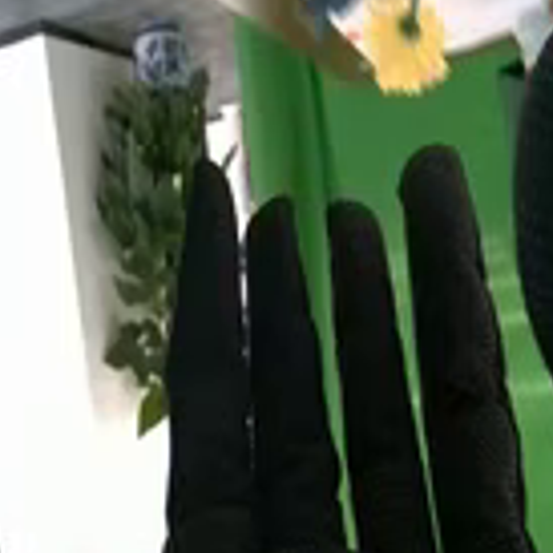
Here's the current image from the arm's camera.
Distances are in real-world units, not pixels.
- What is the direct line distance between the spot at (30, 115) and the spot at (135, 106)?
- Looks like 0.53 m.
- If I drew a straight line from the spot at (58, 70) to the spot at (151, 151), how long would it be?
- Estimated: 0.51 m.
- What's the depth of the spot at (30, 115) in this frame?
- 2.79 m from the camera.
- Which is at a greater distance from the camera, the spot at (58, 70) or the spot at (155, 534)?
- the spot at (155, 534)
